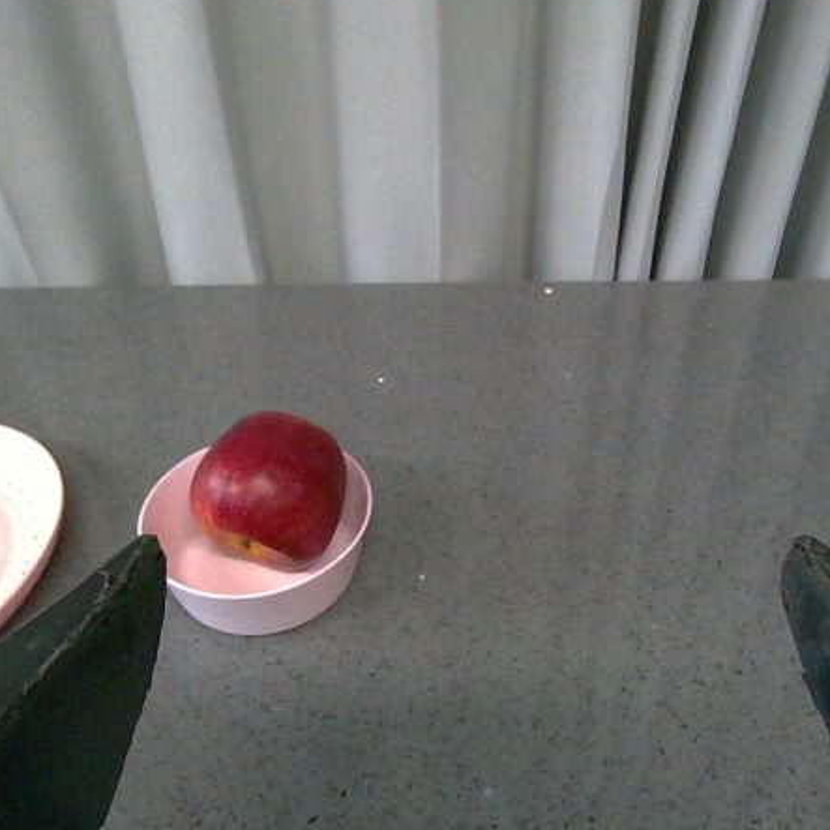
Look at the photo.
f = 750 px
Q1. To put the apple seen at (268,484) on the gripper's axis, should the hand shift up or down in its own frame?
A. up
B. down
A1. B. down

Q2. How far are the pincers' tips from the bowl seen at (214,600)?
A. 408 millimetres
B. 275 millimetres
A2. B. 275 millimetres

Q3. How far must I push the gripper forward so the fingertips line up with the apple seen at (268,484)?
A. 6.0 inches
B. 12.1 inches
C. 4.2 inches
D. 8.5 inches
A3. D. 8.5 inches

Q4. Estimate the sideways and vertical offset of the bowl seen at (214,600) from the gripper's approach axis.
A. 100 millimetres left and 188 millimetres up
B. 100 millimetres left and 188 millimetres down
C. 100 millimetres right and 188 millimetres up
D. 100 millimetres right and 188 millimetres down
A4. B. 100 millimetres left and 188 millimetres down

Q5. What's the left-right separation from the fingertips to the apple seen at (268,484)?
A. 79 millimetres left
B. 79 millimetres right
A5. A. 79 millimetres left

